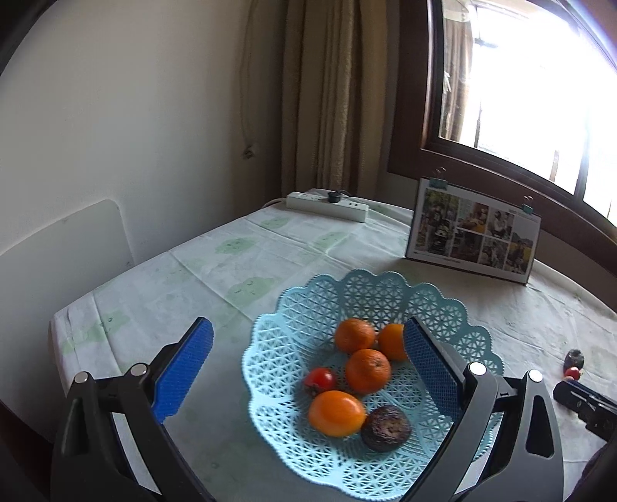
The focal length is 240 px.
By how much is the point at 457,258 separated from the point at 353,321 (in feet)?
0.919

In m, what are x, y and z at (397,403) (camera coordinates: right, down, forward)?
(0.080, 0.132, 0.167)

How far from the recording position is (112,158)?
1.342 feet

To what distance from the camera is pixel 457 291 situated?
0.314 m

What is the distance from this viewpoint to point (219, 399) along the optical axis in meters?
0.165

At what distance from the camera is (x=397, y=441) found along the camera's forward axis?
120 mm

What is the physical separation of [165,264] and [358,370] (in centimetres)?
31.3

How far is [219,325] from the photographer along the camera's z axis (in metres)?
0.238

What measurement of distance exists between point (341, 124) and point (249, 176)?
369 mm

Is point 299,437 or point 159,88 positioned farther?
point 159,88

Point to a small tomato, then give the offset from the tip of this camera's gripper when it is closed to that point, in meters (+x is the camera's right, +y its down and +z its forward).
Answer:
[319,380], offset (0.011, 0.066, 0.039)

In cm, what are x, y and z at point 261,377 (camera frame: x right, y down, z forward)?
(-3.3, 9.1, 15.4)

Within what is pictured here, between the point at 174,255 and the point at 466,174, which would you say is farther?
the point at 466,174

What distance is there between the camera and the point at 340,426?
0.130 meters

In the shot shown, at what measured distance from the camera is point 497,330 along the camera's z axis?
23.7cm

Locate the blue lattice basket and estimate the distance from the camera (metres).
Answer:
(443, 304), 0.216 metres

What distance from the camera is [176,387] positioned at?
0.226 ft

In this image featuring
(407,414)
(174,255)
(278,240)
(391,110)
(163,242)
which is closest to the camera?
(407,414)

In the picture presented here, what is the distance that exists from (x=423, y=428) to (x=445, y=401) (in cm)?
13.2

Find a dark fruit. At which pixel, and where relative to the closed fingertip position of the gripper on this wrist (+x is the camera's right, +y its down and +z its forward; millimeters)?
(385, 428), offset (57, 91, -2)
